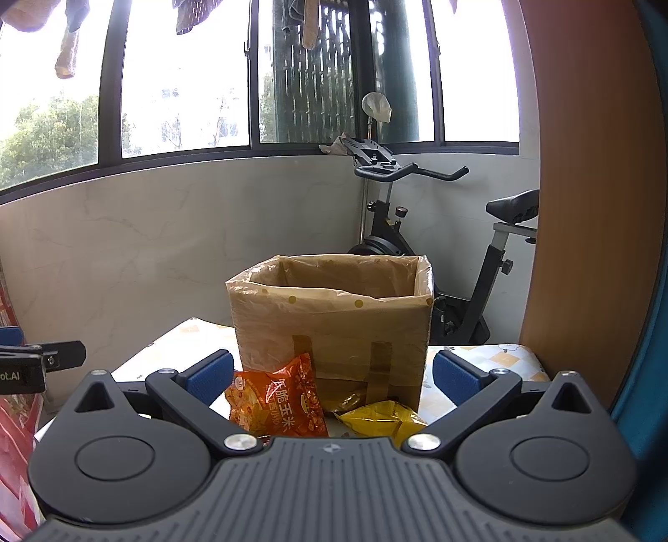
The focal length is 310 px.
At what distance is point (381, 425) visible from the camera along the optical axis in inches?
14.39

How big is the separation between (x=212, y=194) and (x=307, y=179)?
1.716 ft

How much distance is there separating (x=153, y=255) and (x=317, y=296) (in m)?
1.103

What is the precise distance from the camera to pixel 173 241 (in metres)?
1.249

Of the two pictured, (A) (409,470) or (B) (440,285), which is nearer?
(A) (409,470)

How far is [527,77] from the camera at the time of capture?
0.929m

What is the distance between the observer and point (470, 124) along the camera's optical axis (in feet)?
4.506

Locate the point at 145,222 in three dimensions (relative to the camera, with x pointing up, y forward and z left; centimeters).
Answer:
(24.2, 114.6, 80.7)

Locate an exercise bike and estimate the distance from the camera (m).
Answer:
[482,294], 1.106 m

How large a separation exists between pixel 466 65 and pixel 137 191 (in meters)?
1.716

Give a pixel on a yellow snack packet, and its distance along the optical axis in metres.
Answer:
(382,419), 0.370 metres

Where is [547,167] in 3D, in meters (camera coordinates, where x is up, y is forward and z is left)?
(0.245, 0.533, -0.467)

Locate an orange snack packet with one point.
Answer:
[278,396]

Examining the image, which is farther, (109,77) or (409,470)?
(109,77)

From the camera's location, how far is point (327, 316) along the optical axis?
423 millimetres

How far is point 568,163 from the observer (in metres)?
0.489

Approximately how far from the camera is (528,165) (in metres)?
1.058

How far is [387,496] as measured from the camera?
4.2cm

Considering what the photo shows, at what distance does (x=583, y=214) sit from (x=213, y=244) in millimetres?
1396

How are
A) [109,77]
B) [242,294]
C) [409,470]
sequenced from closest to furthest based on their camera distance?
[409,470]
[242,294]
[109,77]
